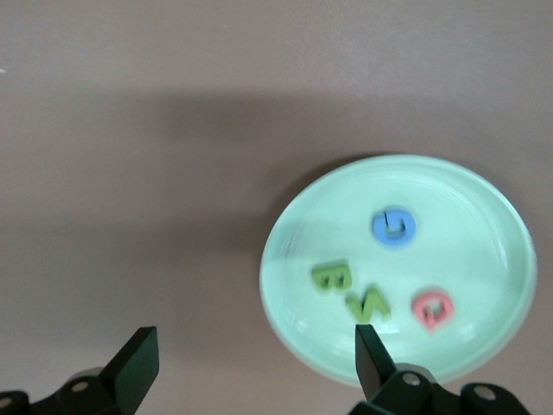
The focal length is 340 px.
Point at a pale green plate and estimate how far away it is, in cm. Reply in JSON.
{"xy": [484, 198], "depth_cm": 23.3}
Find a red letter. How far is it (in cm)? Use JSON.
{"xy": [432, 309], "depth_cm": 27.6}
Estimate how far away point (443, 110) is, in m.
0.230
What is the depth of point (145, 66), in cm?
24.3
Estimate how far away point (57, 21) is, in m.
0.240
